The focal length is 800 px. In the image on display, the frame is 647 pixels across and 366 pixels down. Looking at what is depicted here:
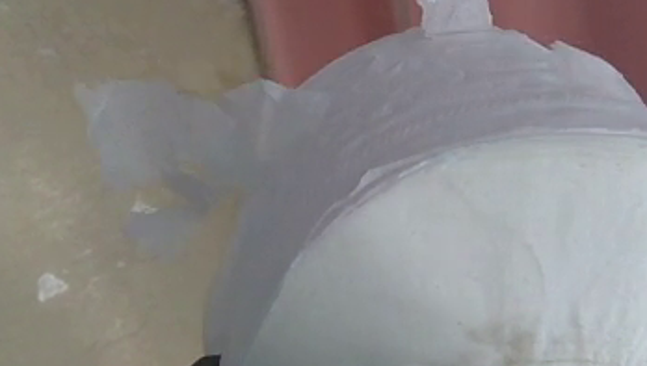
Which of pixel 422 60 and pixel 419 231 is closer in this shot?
pixel 419 231

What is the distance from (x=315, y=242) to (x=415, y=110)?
2.9 cm

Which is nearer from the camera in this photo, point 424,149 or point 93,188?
point 424,149

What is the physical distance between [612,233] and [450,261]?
0.076 ft

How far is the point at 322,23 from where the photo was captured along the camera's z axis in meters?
0.51

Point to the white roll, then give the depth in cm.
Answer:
[564,331], 11.3 cm

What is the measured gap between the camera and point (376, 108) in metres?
0.13

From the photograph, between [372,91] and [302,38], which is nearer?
[372,91]

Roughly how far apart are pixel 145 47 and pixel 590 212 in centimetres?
41.1

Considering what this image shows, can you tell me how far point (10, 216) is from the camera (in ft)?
1.54

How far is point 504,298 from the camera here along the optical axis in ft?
0.36

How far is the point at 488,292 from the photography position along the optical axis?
11.0cm

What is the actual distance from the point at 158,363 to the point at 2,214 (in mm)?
135

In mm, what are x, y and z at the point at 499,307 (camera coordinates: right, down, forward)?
(25, 18, 111)

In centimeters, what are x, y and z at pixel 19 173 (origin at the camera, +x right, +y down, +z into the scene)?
(-16.9, -0.4, 46.7)

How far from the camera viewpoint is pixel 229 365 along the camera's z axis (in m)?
0.12

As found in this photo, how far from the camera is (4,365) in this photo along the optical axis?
1.575 feet

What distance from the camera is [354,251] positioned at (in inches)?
4.26
